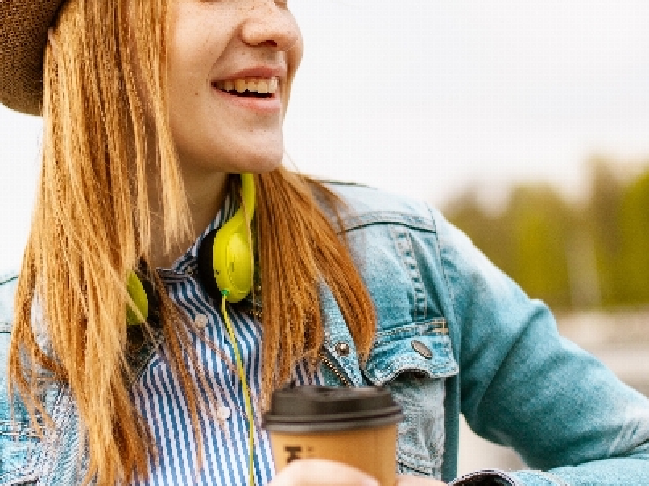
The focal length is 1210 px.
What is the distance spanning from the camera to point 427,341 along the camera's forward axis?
1.69m

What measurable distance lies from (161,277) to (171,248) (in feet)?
0.15

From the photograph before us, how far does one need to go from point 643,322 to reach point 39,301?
50097 millimetres

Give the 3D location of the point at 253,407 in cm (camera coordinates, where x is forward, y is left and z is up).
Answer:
(159, 9, -22)

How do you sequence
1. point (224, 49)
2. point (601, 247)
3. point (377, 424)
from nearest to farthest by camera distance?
point (377, 424) < point (224, 49) < point (601, 247)

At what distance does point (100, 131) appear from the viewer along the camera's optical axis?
5.18ft

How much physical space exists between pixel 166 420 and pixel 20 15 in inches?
23.5

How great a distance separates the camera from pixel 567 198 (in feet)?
193

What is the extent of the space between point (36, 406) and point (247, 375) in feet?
0.93

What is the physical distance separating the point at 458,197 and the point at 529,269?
737 cm

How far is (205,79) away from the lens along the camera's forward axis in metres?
1.54

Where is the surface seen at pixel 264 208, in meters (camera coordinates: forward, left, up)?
(1.73, 0.09, 0.05)

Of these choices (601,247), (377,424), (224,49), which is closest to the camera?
(377,424)

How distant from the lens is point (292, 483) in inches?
41.9

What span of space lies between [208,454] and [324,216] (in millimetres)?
409

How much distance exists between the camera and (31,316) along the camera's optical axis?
63.9 inches

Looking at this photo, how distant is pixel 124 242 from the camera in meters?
1.58

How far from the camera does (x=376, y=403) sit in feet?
3.49

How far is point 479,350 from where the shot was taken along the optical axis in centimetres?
178

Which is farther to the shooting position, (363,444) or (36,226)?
(36,226)

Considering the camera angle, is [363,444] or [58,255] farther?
[58,255]

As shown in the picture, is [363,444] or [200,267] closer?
[363,444]

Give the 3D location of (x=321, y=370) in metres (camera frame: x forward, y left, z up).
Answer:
(1.62, 0.01, -0.17)
